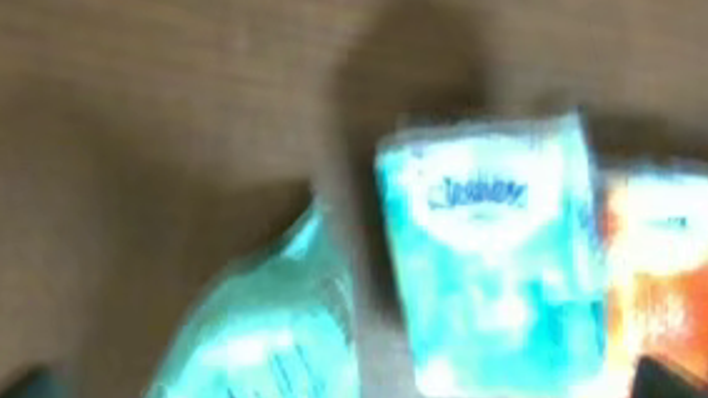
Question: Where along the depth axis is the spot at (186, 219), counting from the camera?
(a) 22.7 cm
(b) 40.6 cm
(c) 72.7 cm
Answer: (a) 22.7 cm

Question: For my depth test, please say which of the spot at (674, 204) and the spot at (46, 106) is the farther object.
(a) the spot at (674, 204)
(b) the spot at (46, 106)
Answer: (a) the spot at (674, 204)

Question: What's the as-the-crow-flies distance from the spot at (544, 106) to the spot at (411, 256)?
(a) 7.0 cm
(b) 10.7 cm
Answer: (a) 7.0 cm

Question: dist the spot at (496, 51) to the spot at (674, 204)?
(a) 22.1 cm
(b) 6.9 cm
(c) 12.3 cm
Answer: (b) 6.9 cm

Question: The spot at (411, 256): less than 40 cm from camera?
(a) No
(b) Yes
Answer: (b) Yes

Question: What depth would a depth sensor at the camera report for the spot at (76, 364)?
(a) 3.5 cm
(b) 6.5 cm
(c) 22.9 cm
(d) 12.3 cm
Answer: (c) 22.9 cm

